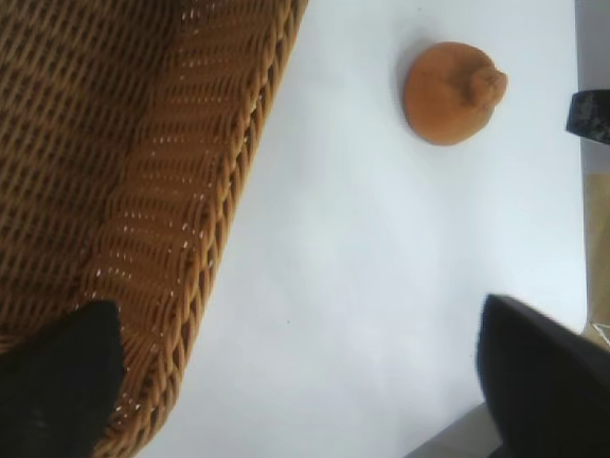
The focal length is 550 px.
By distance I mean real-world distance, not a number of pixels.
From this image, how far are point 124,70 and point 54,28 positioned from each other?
0.04m

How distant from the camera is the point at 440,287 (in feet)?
1.69

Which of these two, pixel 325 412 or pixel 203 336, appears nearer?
pixel 203 336

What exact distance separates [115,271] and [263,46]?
13.7 centimetres

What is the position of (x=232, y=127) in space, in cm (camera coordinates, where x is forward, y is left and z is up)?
(25.8, 3.4, 4.8)

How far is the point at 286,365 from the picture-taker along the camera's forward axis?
40.8cm

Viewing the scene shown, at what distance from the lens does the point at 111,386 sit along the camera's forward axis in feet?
0.36

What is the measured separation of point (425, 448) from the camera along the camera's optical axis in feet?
1.69

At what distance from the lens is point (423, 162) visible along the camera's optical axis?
1.594 feet

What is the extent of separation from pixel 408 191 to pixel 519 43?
22.2 centimetres

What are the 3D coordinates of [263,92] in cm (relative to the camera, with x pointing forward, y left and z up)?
(25.8, 2.0, 6.4)

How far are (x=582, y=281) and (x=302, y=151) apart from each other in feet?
1.53

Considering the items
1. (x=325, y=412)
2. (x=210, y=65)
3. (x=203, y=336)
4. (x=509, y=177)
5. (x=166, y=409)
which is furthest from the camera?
(x=509, y=177)

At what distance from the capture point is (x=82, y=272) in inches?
11.66

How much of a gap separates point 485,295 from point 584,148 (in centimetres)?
24.6

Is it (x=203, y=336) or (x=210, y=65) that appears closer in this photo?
(x=210, y=65)

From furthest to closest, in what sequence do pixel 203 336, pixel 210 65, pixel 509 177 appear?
1. pixel 509 177
2. pixel 203 336
3. pixel 210 65

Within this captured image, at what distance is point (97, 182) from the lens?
0.977 feet

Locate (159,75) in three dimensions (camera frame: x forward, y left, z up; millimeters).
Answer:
(310, 82, 87)

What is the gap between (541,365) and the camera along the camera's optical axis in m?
0.09

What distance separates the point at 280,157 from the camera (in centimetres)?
39.0

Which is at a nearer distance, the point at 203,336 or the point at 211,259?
the point at 211,259

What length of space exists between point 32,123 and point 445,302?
38.5 cm
